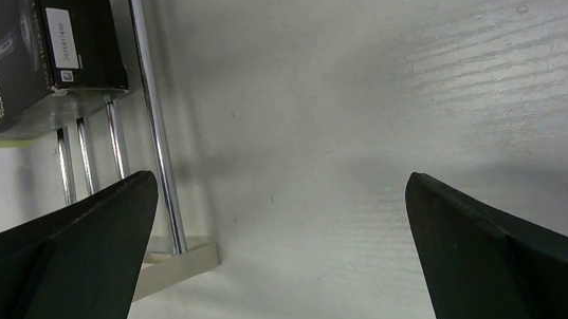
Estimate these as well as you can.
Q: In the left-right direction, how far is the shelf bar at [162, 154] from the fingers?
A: 0.08 m to the left
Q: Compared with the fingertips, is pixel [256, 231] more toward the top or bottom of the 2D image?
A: bottom
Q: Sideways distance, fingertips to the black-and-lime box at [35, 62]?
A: 0.16 m to the left
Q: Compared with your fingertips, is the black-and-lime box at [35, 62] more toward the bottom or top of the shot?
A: top
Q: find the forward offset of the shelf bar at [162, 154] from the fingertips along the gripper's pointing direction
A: 0.08 m
